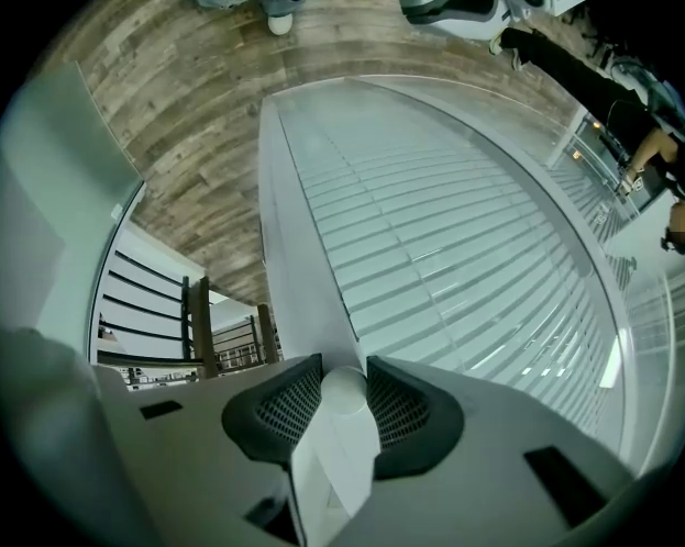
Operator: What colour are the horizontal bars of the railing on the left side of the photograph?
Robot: The horizontal bars of the railing are black.
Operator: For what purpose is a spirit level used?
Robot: A spirit level is used to check whether a surface is truly horizontal or vertical.
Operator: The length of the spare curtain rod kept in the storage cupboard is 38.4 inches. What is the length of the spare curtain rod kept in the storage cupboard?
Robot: The spare curtain rod is 38.4 inches long.
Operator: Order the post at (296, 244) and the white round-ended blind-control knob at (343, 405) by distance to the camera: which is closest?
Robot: white round-ended blind-control knob
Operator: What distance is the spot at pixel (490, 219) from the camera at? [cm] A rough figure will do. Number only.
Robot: 18
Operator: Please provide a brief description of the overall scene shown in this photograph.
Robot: The photograph is a wide-angle view of an interior with wood-look flooring, a railing with dark horizontal bars, and a large pale panel showing rows of slats. A gripper with dark textured pads is at the bottom, and part of a person in dark clothing is visible at the upper right.
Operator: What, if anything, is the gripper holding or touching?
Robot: A white, round-ended piece
